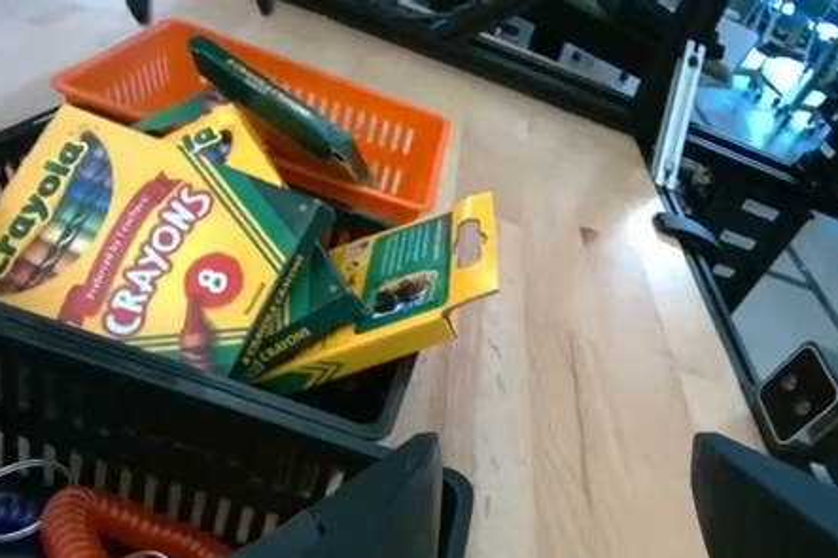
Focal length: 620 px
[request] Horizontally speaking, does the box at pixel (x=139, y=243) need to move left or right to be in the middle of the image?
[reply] right
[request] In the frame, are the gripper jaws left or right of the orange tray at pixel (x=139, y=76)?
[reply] right
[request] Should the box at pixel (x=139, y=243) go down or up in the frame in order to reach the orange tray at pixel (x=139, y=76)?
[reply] up
